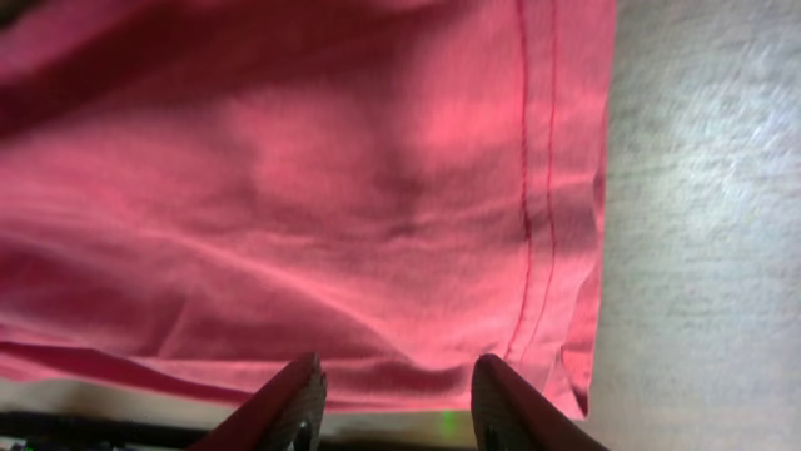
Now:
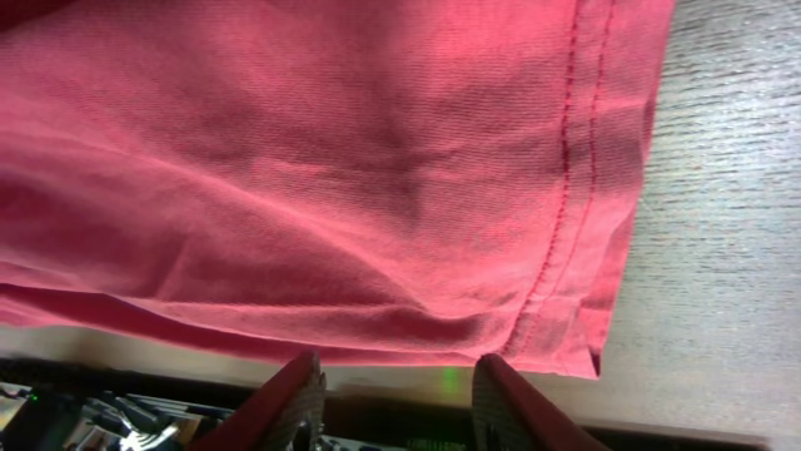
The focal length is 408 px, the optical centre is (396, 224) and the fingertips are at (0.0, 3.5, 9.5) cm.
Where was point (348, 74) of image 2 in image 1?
[330, 162]
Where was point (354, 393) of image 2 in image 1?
[354, 438]
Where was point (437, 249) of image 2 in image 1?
[419, 309]
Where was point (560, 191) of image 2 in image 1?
[525, 255]
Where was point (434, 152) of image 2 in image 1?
[410, 224]
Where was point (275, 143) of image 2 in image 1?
[268, 218]
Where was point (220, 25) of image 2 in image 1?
[217, 126]
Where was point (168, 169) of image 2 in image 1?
[169, 239]
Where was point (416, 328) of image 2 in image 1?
[405, 379]
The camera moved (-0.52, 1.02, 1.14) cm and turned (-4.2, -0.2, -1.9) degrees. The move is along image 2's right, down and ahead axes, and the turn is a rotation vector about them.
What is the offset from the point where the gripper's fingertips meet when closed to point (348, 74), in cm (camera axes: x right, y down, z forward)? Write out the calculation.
In image 1: (330, 162)
Lens distortion: small
Without the rotation = (330, 162) rotated by (4.2, 0.2, 1.9) degrees = (333, 129)
Disparity in y = 129 - 74 = 55 px
Pixels from centre = 129 - 224 = -95 px
Depth = (focal length · move down - pixels from centre · move ahead) / disparity = (408 · 1.02 - (-95) · 1.14) / 55 = (416.16 - (-108.3)) / 55 = 524.46 / 55 = 9.5 cm
Right of the camera = (x - centre x) · depth / focal length = (348 - 396) · 9.5 / 408 = -1.1 cm
Down from the camera = (y - centre y) · depth / focal length = (74 - 224) · 9.5 / 408 = -3.5 cm
From the fingertips = (right, down, depth) - fingertips = (-1.1, -3.5, 9.5) - (0.0, 3.5, 9.5) = (-1.1, -7.0, 0.0) cm
Between the fingers? no
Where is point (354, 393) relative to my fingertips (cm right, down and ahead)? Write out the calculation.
In image 1: (354, 438)
Lens distortion: small
Without the rotation = (354, 438) rotated by (4.2, 0.2, 1.9) degrees = (351, 400)
Disparity in y = 400 - 393 = 7 px, too small to triangulate
Estimated depth ≈ 32.1 cm
Right of the camera = (x - centre x) · depth / focal length = (354 - 396) · 32.1 / 408 = -3.3 cm
Down from the camera = (y - centre y) · depth / focal length = (393 - 224) · 32.1 / 408 = 13.3 cm
From the fingertips = (right, down, depth) - fingertips = (-3.3, 13.3, 32.1) - (0.0, 3.5, 9.5) = (-3.3, 9.8, 22.6) cm
Between the fingers? no
